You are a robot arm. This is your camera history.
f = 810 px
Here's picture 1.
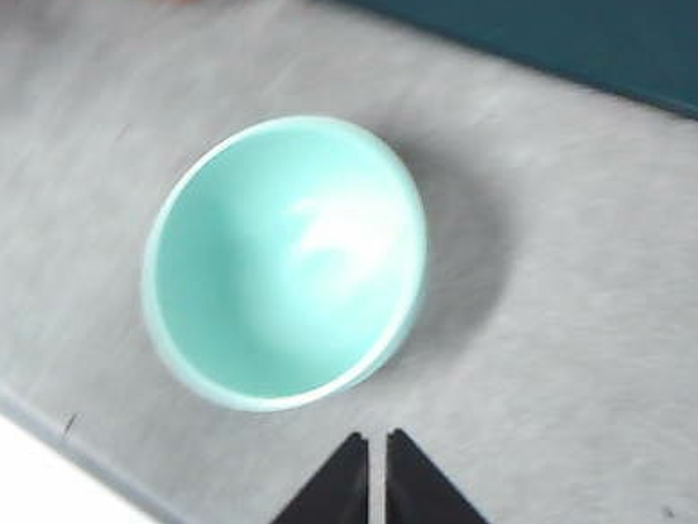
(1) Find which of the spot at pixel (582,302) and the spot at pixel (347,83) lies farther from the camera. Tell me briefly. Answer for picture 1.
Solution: The farther one is the spot at pixel (347,83).
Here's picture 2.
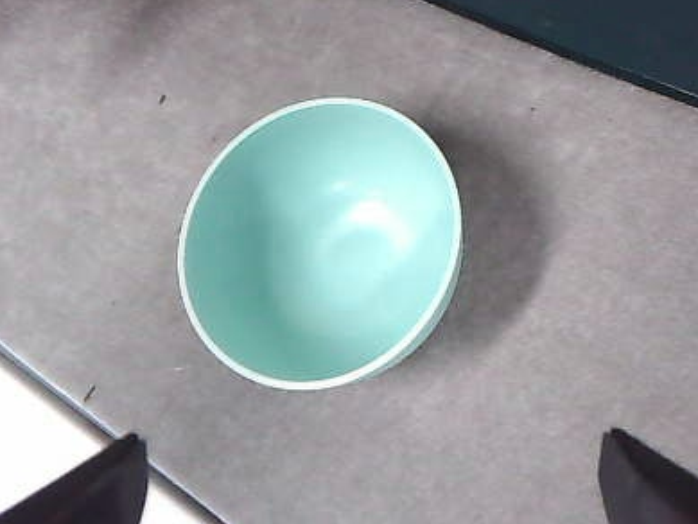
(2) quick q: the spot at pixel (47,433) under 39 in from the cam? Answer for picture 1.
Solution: Yep
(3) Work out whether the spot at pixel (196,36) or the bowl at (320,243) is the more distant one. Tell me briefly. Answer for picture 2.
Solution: Probably the spot at pixel (196,36).
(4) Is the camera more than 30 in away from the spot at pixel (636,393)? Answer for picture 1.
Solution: Nope
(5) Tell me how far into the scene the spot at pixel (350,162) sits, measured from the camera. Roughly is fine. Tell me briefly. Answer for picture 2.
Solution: The depth is 14 in.
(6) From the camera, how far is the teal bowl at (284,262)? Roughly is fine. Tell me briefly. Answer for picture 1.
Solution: Roughly 15 in.
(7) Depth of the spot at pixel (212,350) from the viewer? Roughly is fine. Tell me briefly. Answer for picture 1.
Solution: Somewhere near 14 in.
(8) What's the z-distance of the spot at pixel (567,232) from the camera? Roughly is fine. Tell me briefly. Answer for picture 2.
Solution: Roughly 13 in.
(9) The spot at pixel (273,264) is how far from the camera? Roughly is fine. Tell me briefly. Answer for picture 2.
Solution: 15 in from the camera.
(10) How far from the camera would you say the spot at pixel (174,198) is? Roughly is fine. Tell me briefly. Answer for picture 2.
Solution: Approximately 16 in.
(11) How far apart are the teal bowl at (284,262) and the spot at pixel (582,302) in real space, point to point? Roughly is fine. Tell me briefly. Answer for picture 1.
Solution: About 5 in.
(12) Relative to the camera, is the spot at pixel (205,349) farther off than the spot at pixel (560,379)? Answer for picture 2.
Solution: Yep
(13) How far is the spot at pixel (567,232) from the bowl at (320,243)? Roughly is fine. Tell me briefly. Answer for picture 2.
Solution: It's about 4 in.
